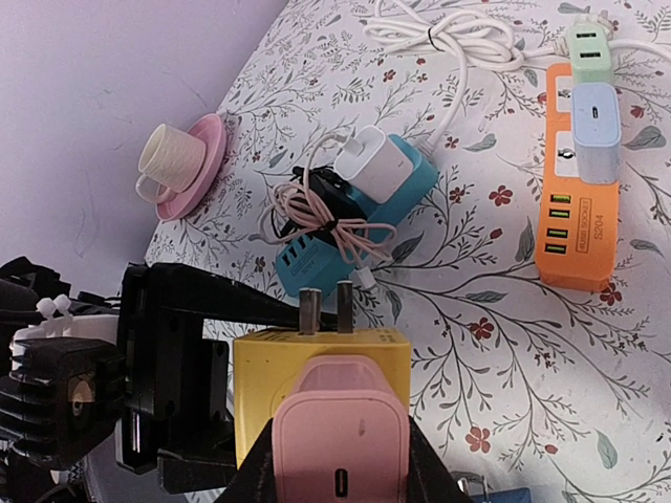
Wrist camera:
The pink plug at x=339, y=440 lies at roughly 69 millimetres from the camera.
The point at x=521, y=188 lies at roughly 230 millimetres from the camera.
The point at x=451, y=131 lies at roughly 283 millimetres from the camera.
